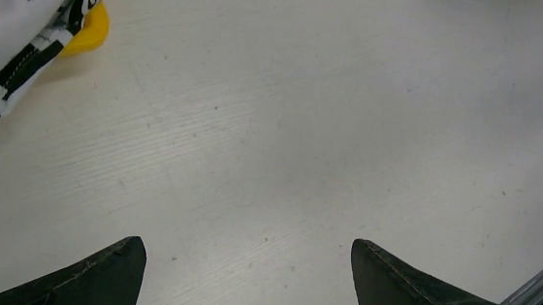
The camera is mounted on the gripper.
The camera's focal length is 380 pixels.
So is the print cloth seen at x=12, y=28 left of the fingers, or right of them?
left
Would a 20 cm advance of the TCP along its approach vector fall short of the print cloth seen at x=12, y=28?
no
